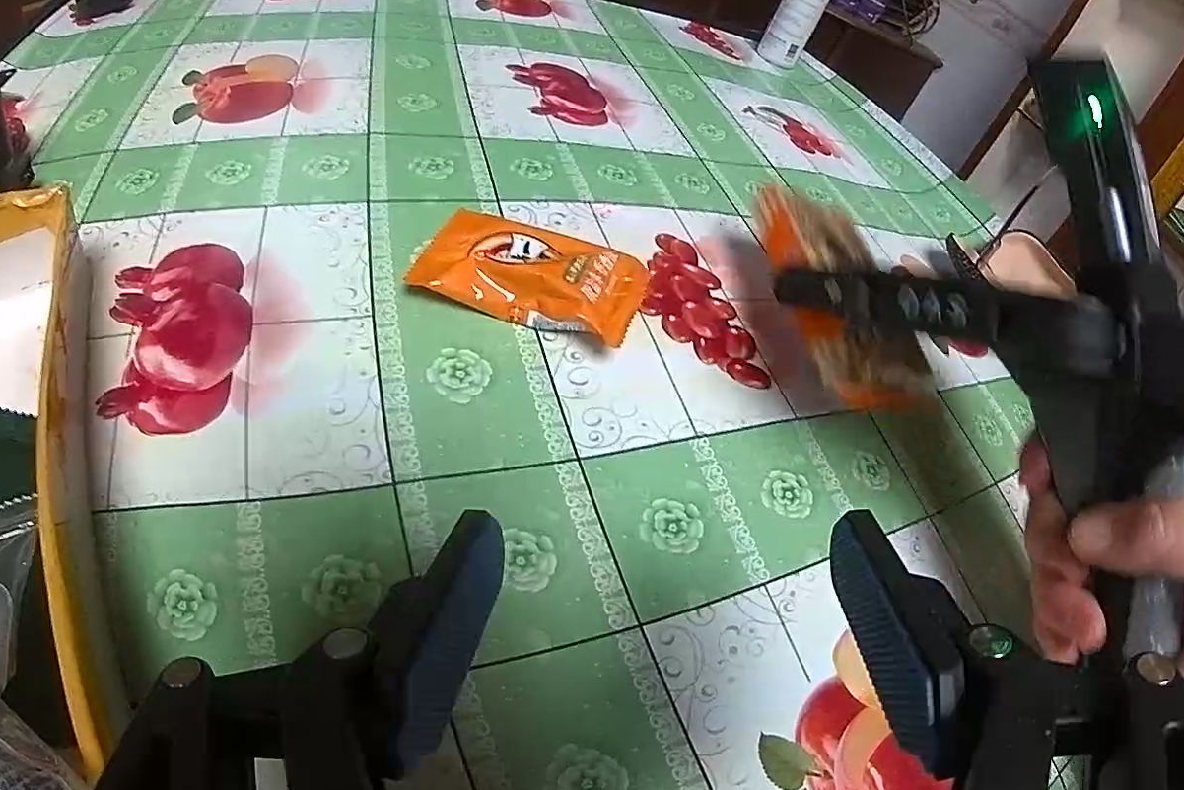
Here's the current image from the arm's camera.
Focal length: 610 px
What is the maximum extent of the orange seed packet at (532, 277), in millimetres? No need to be exact. -> 87 mm.
Tell me how far into the scene the orange seed packet at (532, 277) sits, measured from the camera. (in millimetres) No need to be exact. -> 222 mm.
